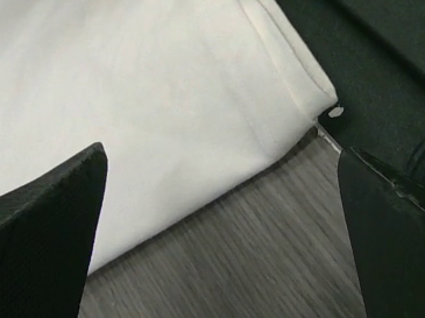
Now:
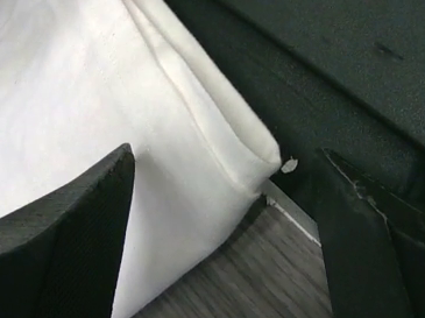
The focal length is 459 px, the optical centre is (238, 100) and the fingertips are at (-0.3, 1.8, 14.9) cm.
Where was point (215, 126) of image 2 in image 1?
[287, 62]
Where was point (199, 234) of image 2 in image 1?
[261, 149]
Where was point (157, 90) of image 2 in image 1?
[240, 30]
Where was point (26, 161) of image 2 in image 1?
[114, 79]
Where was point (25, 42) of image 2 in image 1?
out of view
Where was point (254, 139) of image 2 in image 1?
[317, 77]
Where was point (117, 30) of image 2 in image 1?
out of view
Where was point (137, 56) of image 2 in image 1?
[224, 1]
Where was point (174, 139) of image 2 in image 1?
[250, 70]
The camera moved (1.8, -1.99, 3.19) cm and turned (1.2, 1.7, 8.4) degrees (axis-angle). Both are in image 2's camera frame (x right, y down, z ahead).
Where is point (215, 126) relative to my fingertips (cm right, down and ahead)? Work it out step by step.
Same point in image 1: (287, 62)
Lens distortion: small
With the camera's turn undone = (287, 62) rotated by (-1.2, -1.7, -8.4) degrees = (268, 66)
Disparity in y = 66 − 126 = -60 px
Pixels from centre = 66 − 100 = -34 px
Depth = (focal length × move down − pixels from centre × move ahead) / disparity = (459 × (-1.99) − (-34) × 3.19) / (-60) = (-913.41 − (-108.46)) / (-60) = -804.95 / (-60) = 13.4 cm
Right of the camera = (x − centre x) × depth / focal length = (215 − 238) × 13.4 / 459 = -0.7 cm
Down from the camera = (y − centre y) × depth / focal length = (126 − 100) × 13.4 / 459 = 0.8 cm
Offset = (right, down, depth) − fingertips = (-0.7, 0.8, 13.4) − (-0.3, 1.8, 14.9) = (-0.4, -1.0, -1.5) cm
Between the fingers? no
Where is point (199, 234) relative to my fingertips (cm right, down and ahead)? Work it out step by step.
Same point in image 1: (261, 149)
Lens distortion: small
With the camera's turn undone = (261, 149) rotated by (-1.2, -1.7, -8.4) degrees = (255, 156)
Disparity in y = 156 − 234 = -78 px
Pixels from centre = 156 − 100 = 56 px
Depth = (focal length × move down − pixels from centre × move ahead) / disparity = (459 × (-1.99) − 56 × 3.19) / (-78) = (-913.41 − 178.64) / (-78) = -1092.05 / (-78) = 14.0 cm
Right of the camera = (x − centre x) × depth / focal length = (199 − 238) × 14.0 / 459 = -1.2 cm
Down from the camera = (y − centre y) × depth / focal length = (234 − 100) × 14.0 / 459 = 4.1 cm
Offset = (right, down, depth) − fingertips = (-1.2, 4.1, 14.0) − (-0.3, 1.8, 14.9) = (-0.9, 2.3, -0.9) cm
Between the fingers? yes
